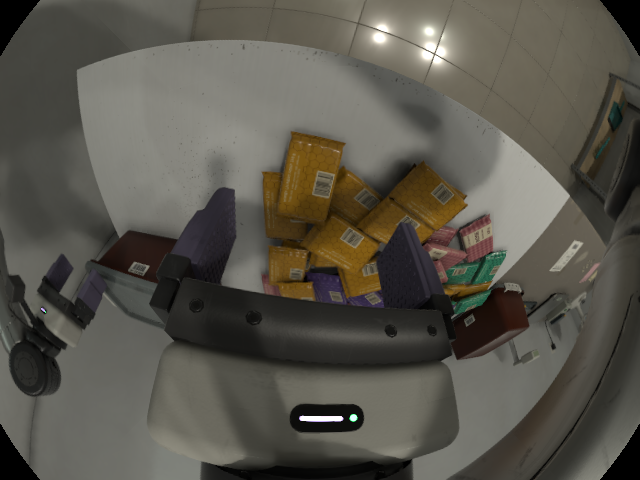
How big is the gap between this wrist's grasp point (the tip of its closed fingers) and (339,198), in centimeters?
18.1

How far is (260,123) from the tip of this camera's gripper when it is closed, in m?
0.191

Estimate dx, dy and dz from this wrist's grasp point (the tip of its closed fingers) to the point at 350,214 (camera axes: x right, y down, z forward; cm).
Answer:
(4.8, -3.1, 19.0)

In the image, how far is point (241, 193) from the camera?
318mm

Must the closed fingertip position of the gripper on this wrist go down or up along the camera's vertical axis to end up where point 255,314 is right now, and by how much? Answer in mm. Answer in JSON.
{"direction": "down", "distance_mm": 28}

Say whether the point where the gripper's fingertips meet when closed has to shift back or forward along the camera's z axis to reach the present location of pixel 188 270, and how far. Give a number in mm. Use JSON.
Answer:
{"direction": "back", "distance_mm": 59}

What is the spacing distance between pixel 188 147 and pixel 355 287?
1.173ft

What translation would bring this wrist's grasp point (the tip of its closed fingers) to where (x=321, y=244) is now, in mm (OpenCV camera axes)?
(5, 13, 192)

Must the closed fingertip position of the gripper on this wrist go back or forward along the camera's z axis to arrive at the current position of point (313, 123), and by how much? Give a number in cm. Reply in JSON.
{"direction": "forward", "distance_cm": 11.3}

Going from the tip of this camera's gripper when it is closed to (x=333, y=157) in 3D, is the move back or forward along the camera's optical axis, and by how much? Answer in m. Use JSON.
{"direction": "forward", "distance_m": 0.127}

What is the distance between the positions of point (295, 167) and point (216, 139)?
118 millimetres

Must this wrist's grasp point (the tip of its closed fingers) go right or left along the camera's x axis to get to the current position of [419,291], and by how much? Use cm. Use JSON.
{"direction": "right", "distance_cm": 5.0}

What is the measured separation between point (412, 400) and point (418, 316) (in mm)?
31

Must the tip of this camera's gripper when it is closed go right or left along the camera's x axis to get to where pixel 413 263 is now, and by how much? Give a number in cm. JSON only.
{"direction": "right", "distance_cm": 5.0}

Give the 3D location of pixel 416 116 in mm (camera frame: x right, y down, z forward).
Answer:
(119, -152, 227)

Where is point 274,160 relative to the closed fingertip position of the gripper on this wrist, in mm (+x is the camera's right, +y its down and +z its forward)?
(-58, -100, 149)

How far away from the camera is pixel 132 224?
1.200 feet

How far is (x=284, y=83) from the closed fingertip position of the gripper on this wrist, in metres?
0.193

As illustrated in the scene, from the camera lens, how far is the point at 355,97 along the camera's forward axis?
218mm

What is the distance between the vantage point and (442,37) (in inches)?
25.36
